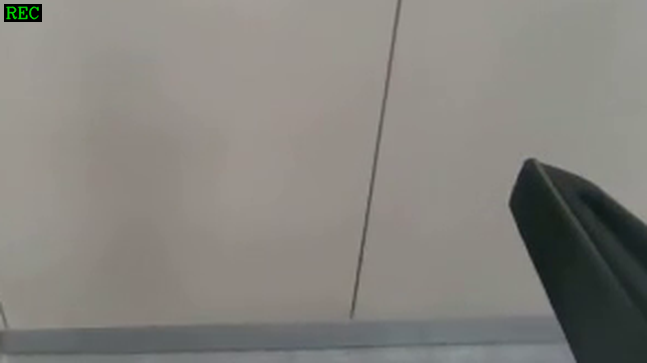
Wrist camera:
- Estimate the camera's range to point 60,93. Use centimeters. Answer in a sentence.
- The camera is 62.3cm from point 60,93.
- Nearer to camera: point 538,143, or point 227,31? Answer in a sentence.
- It looks like point 227,31 is nearer.
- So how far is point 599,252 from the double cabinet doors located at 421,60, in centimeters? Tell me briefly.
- Straight line: 57.9cm.
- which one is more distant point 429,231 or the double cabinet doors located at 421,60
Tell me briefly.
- Looks like point 429,231.
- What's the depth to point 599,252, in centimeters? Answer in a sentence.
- That's 10.9cm.
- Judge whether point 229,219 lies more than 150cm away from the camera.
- No
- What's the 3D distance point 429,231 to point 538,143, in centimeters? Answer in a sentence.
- They're about 14.3cm apart.
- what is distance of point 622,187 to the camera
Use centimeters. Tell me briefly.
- 81.1cm, roughly.
